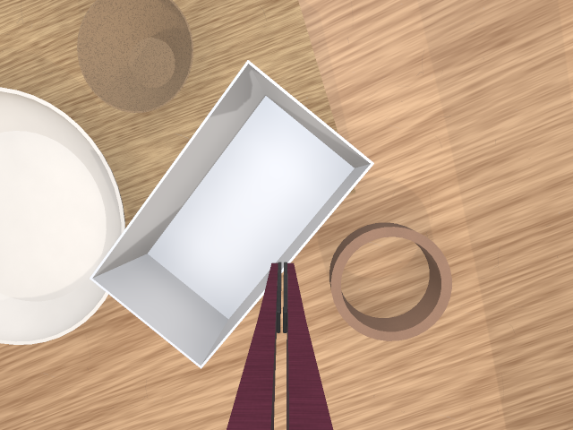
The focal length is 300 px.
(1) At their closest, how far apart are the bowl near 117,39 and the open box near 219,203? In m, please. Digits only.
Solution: 0.04
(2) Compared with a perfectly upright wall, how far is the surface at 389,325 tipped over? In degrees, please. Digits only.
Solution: 0
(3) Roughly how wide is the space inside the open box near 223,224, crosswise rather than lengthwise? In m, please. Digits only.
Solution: 0.09
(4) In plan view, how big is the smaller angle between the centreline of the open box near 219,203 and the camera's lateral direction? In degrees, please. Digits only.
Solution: 51
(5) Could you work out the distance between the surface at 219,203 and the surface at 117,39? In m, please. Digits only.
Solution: 0.15
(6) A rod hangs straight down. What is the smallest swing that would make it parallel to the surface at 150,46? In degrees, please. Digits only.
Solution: 90
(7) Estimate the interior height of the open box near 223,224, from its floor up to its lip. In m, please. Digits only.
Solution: 0.07
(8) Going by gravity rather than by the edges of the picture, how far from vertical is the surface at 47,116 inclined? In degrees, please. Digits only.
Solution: 54
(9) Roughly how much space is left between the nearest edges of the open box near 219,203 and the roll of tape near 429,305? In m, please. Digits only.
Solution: 0.03
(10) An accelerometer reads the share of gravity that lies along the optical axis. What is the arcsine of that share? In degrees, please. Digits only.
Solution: 82
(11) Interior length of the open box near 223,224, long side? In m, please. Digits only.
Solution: 0.17
